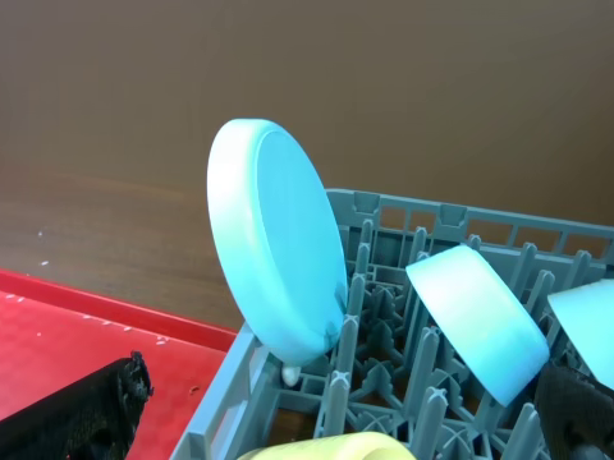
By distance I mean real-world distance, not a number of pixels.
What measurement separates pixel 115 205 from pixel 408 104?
446mm

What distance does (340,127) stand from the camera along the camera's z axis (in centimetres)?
59.1

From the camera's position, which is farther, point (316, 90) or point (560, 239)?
point (316, 90)

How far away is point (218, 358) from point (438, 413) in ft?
0.66

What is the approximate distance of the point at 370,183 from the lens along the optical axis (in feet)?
2.01

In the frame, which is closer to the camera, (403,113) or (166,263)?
(166,263)

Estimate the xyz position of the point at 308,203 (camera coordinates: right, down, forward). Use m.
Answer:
(0.002, -0.020, 0.309)

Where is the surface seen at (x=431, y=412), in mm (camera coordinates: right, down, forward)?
(68, 99, 220)

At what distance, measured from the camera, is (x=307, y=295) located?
0.27 m

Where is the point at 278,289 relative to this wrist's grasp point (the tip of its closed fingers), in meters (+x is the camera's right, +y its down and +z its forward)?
(-0.023, -0.002, 0.133)

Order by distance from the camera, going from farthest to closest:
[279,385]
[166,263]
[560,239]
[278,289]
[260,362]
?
[166,263] → [560,239] → [279,385] → [260,362] → [278,289]

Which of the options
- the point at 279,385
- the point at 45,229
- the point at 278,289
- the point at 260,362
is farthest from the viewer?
the point at 45,229

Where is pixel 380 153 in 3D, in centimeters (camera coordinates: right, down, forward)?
(10.7, -11.0, 59.2)

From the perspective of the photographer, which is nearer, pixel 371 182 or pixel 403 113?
pixel 403 113

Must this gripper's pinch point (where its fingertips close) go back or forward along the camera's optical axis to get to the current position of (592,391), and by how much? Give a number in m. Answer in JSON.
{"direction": "back", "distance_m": 0.023}

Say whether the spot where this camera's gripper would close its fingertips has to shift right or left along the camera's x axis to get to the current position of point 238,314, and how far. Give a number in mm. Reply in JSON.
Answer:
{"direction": "left", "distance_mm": 74}

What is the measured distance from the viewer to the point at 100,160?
711mm

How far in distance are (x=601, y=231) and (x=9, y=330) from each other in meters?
0.57

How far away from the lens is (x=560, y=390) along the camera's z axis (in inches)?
3.22

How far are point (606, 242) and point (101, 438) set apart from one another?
0.49 meters

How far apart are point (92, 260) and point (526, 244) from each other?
0.48 metres

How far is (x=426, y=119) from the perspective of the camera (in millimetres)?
558

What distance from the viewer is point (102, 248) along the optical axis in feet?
1.70

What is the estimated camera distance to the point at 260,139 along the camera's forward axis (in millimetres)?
251

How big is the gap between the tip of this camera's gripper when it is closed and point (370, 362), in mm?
243

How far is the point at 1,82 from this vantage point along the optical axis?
69.4 cm

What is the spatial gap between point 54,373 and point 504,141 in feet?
1.83
